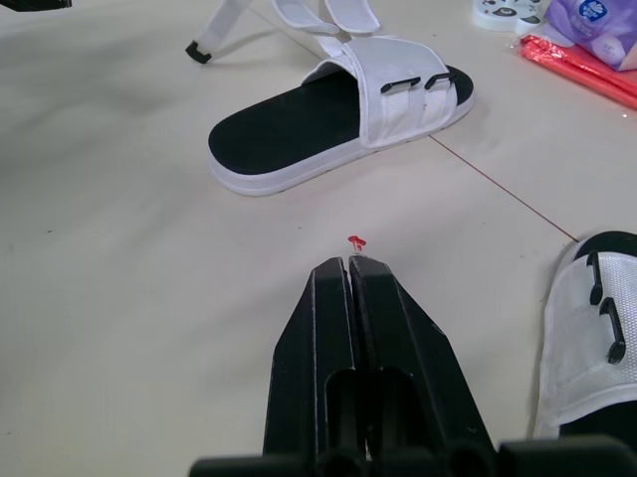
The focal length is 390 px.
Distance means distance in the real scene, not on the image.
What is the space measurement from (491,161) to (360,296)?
0.876ft

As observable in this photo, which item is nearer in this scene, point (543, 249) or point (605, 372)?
point (605, 372)

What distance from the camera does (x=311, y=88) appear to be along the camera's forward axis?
320mm

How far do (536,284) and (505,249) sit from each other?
0.029 meters

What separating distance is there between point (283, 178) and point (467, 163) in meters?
0.142

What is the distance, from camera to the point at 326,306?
74 millimetres

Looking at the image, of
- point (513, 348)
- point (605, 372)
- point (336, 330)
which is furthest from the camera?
point (513, 348)

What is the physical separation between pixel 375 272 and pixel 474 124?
11.55 inches

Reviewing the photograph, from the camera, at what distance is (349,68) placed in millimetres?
282

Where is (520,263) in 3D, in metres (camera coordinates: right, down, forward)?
(0.126, 0.014, 0.245)

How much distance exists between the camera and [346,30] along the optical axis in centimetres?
35.4

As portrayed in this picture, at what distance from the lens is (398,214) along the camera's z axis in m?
0.268

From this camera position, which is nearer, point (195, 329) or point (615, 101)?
point (195, 329)

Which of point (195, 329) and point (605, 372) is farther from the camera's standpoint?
point (195, 329)

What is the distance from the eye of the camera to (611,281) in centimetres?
19.4

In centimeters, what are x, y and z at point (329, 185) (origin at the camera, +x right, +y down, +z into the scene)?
(0.6, -4.1, 28.4)

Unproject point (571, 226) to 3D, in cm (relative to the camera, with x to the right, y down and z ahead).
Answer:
(17.1, -1.0, 26.2)

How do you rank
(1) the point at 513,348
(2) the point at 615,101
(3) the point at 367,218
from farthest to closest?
(2) the point at 615,101
(3) the point at 367,218
(1) the point at 513,348

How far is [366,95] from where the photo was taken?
0.889ft

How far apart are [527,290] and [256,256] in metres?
0.169

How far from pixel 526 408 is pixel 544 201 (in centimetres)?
15.3

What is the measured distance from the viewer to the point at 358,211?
0.269 m

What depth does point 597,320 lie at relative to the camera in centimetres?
18.2
